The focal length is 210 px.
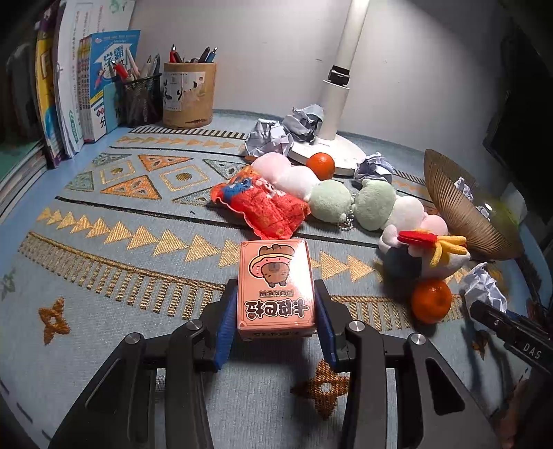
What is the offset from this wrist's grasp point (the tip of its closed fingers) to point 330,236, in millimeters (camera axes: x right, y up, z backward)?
(54, 29, -66)

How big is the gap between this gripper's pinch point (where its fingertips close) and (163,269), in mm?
83

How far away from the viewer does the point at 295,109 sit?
0.896ft

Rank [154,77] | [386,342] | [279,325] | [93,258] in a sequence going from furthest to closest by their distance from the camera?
[154,77]
[93,258]
[279,325]
[386,342]

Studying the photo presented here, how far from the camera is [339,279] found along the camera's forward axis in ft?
0.540

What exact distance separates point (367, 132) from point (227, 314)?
45.7cm

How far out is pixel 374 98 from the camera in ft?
1.112

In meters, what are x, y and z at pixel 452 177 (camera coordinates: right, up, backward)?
(0.397, 0.119, -0.335)

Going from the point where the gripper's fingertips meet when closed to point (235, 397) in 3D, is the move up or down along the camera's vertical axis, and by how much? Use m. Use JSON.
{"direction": "down", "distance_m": 0.061}

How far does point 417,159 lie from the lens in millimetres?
408

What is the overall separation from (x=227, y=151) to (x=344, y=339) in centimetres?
27.2

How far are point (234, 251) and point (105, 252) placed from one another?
11.4cm

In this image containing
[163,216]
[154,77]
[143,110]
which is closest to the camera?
[163,216]

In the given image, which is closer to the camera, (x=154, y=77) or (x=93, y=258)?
(x=93, y=258)

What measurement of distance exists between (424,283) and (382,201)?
92 millimetres

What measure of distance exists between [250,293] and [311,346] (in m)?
0.060

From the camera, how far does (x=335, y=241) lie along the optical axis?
194 millimetres

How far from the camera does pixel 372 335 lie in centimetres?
6.8

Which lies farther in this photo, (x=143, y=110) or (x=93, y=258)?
(x=143, y=110)

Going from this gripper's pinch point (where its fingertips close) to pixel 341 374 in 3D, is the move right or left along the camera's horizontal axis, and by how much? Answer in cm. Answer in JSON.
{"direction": "right", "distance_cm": 4.4}

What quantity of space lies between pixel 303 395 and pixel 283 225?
12.9 cm

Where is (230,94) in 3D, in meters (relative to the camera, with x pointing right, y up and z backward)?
(-0.086, 0.271, -0.355)

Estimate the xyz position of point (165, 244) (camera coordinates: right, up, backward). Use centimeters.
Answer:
(-8.8, -1.1, -15.6)

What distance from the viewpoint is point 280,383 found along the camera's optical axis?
10.3cm

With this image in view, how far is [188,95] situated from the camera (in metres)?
0.275

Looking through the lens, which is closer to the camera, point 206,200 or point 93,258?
point 93,258

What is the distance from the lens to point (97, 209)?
0.538ft
